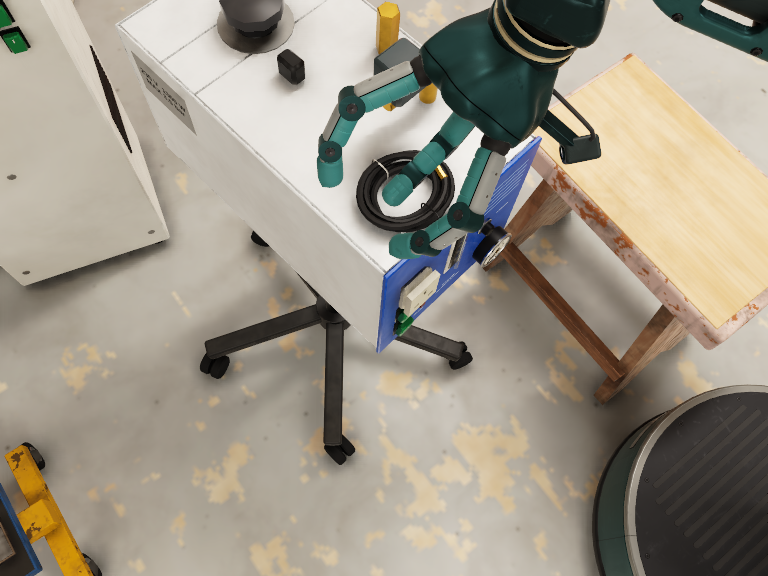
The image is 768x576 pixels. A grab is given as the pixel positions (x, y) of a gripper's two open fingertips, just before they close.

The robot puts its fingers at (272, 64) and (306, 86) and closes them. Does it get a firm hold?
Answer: Yes

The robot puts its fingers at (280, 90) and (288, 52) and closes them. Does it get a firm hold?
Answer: Yes

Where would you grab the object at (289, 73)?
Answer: [[277, 83], [306, 62]]

